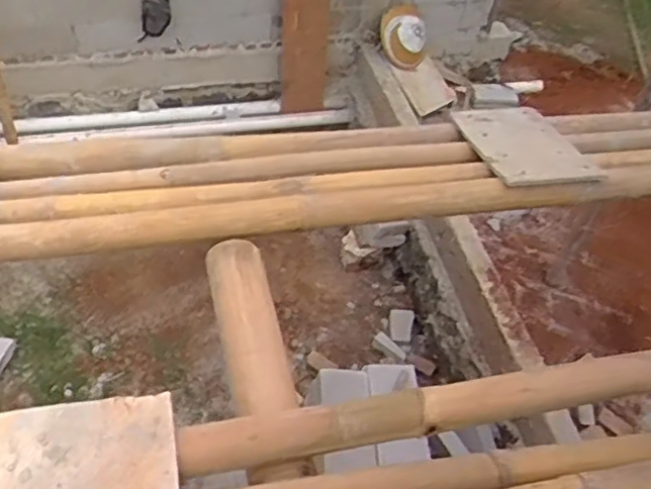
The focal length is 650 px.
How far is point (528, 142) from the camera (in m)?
1.149
